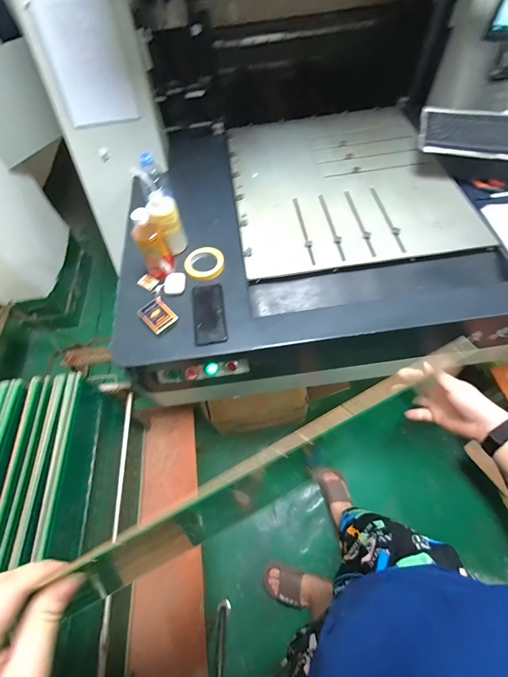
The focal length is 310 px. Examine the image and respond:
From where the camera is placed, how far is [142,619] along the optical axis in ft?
2.47

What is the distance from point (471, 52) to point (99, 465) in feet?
5.23

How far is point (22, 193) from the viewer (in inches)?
57.29

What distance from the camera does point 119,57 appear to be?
3.006 ft

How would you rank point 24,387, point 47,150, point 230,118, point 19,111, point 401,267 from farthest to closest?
point 230,118 → point 47,150 → point 19,111 → point 401,267 → point 24,387

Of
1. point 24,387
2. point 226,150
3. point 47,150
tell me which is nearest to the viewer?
point 24,387

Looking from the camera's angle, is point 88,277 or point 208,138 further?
point 88,277

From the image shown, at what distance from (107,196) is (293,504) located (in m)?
1.41

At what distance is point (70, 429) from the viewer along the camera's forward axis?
2.091 ft

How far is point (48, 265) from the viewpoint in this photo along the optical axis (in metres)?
1.60

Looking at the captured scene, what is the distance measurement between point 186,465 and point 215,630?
0.66 meters

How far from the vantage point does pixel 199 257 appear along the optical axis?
0.83 m

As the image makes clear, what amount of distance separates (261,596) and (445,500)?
834mm

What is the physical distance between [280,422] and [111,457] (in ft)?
2.55

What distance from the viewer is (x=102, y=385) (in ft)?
2.52

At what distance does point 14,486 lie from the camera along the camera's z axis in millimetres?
571

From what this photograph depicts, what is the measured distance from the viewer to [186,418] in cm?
95.7

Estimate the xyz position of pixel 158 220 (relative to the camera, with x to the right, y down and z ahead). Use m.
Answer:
(-0.228, -0.283, 0.734)

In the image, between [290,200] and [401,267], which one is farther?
[290,200]

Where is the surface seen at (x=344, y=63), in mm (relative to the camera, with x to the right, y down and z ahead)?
(412, -1259, 1402)

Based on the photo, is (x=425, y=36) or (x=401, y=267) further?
(x=425, y=36)

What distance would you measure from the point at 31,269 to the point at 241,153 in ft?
3.82

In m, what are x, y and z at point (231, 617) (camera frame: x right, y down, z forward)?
(-0.081, 1.002, 1.102)
